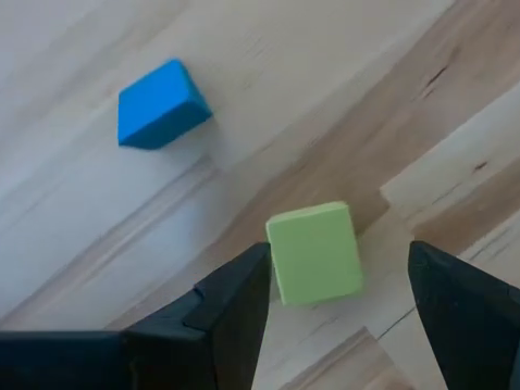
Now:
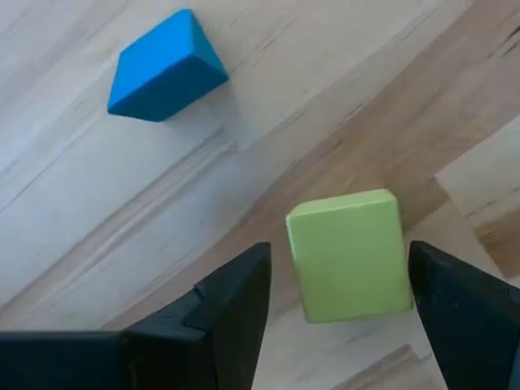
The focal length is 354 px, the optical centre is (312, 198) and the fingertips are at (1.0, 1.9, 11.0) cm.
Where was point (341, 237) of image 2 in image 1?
[310, 237]
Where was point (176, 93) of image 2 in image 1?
[172, 128]
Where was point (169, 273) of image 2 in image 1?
[162, 278]
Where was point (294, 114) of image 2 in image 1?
[267, 142]
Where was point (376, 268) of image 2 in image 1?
[336, 261]
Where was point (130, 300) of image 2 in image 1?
[127, 304]
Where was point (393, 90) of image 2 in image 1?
[345, 124]
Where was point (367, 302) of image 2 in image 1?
[330, 286]
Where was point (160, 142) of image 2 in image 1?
[154, 168]
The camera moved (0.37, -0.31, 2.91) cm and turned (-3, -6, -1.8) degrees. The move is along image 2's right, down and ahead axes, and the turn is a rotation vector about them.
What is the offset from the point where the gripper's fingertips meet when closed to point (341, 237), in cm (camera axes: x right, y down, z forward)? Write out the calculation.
Match in image 1: (310, 237)
Lens distortion: small
With the camera's turn undone = (310, 237) rotated by (3, 6, 1.8) degrees = (346, 219)
Disparity in y = 219 − 237 = -18 px
Pixels from centre = 219 − 198 = 21 px
Depth = (focal length × move down − pixels from centre × move ahead) ÷ disparity = (354 × (-0.31) − 21 × 2.91) ÷ (-18) = (-109.74 − 61.11) ÷ (-18) = -170.85 ÷ (-18) = 9.5 cm
Right of the camera = (x − centre x) × depth ÷ focal length = (341 − 312) × 9.5 ÷ 354 = 0.8 cm
Down from the camera = (y − centre y) × depth ÷ focal length = (237 − 198) × 9.5 ÷ 354 = 1.0 cm
From the fingertips = (right, down, depth) − fingertips = (0.8, 1.0, 9.5) − (1.0, 1.9, 11.0) = (-0.2, -0.9, -1.5) cm
Between the fingers? maybe
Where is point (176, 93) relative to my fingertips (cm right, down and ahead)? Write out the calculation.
Match in image 1: (172, 128)
Lens distortion: small
With the camera's turn undone = (172, 128) rotated by (3, 6, 1.8) degrees = (214, 108)
Disparity in x = 214 − 176 = 38 px
Pixels from centre = 214 − 312 = -98 px
Depth = (focal length × move right − pixels from centre × move ahead) ÷ disparity = (354 × 0.37 − (-98) × 2.91) ÷ 38 = (130.98 − (-285.18)) ÷ 38 = 416.16 ÷ 38 = 11.0 cm
Right of the camera = (x − centre x) × depth ÷ focal length = (176 − 312) × 11.0 ÷ 354 = -4.2 cm
Down from the camera = (y − centre y) × depth ÷ focal length = (93 − 198) × 11.0 ÷ 354 = -3.3 cm
From the fingertips = (right, down, depth) − fingertips = (-4.2, -3.3, 11.0) − (1.0, 1.9, 11.0) = (-5.2, -5.2, 0.0) cm
Between the fingers? no
